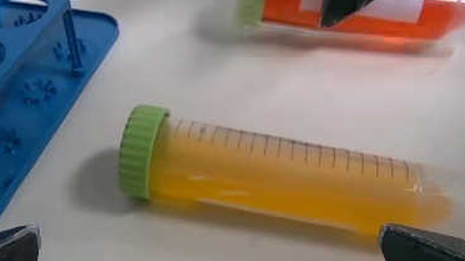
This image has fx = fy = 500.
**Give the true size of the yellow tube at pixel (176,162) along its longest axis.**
4.4 inches.

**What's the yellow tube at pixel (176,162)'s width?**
1.1 inches.

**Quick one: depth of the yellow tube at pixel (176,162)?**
6.8 inches.

